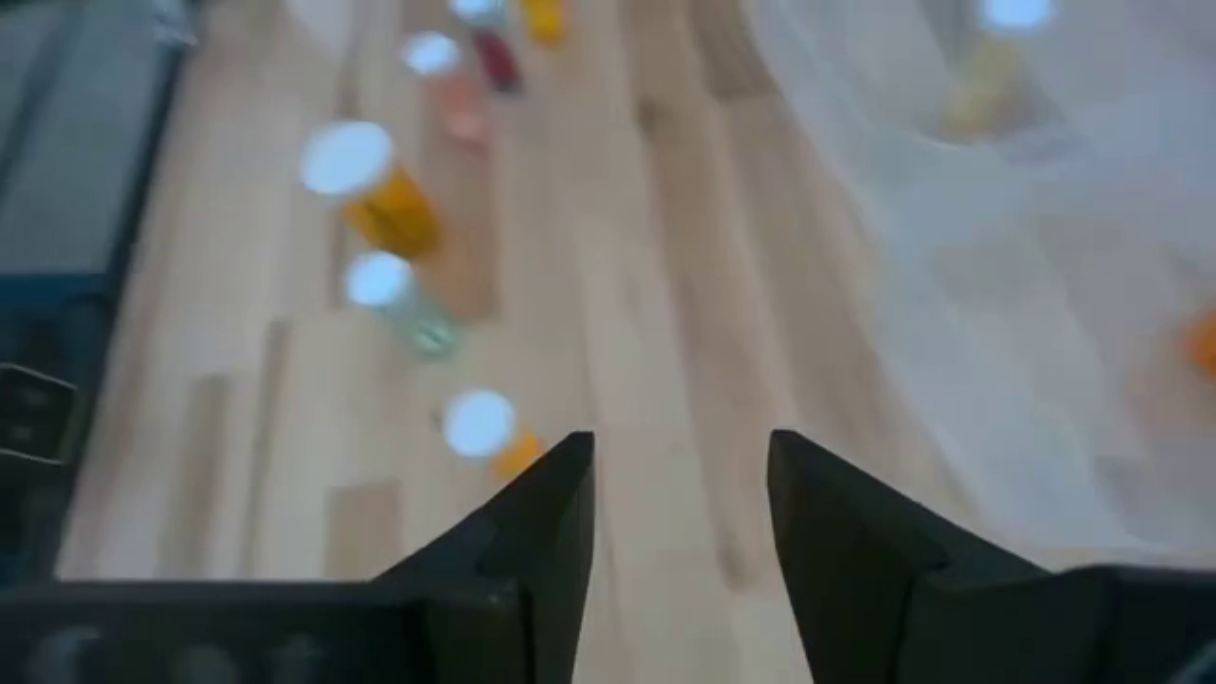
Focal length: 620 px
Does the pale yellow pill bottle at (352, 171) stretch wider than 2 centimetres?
Yes.
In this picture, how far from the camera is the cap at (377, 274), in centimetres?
26.8 centimetres.
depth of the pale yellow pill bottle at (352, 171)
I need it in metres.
0.292 metres.
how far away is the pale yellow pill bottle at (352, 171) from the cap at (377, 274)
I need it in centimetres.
6.1 centimetres.
